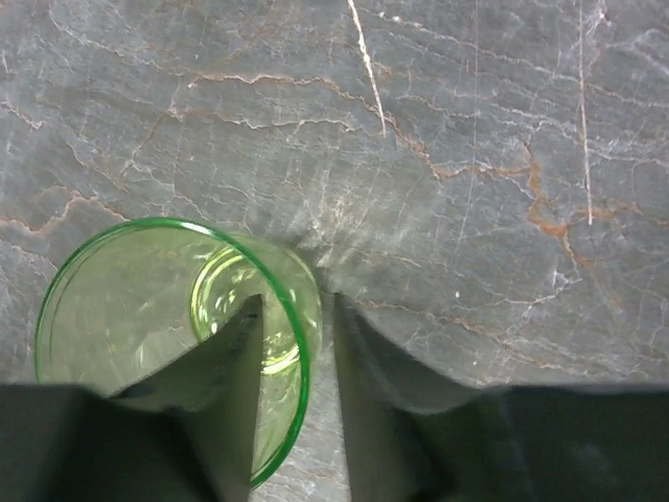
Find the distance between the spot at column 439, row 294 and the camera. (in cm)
19.6 cm

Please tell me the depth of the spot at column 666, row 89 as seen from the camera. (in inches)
6.9 in

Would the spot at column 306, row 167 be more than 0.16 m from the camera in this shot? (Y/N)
Y

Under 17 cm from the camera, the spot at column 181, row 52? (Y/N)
N

